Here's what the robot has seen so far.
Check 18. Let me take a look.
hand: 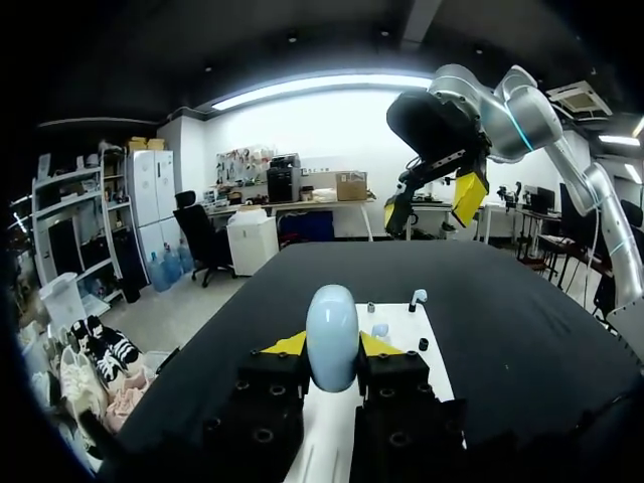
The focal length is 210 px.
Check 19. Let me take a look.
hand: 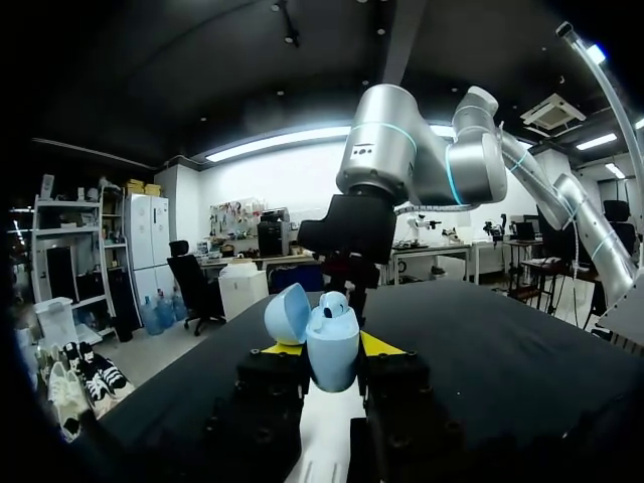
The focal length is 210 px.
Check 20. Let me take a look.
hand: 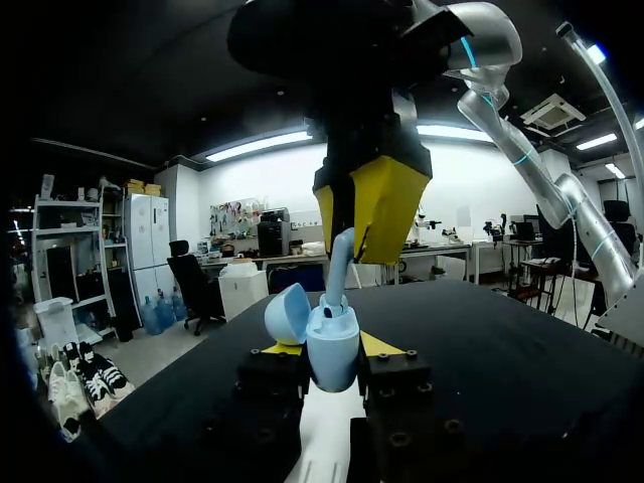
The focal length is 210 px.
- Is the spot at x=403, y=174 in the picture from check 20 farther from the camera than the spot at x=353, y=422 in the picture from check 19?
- No
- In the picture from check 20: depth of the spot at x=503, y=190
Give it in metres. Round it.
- About 2.8 meters
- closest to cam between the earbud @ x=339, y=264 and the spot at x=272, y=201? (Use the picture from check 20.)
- The earbud @ x=339, y=264
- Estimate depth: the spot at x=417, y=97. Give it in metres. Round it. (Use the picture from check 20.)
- About 2.5 meters
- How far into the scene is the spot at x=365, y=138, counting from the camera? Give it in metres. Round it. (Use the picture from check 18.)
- About 2.7 meters
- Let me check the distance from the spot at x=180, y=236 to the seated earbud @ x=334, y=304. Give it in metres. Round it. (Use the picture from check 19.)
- About 3.8 meters
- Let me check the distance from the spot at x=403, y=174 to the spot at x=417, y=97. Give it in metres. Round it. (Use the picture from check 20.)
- About 3.7 meters
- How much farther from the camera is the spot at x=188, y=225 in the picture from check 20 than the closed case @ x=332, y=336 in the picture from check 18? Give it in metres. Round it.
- 3.0 meters
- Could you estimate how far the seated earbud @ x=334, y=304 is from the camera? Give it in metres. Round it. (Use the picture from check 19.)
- About 0.1 meters
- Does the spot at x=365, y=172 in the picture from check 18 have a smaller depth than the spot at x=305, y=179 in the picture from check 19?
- Yes
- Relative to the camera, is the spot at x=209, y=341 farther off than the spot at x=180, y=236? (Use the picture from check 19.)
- No
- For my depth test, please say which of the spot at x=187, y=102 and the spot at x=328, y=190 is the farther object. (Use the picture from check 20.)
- The spot at x=187, y=102
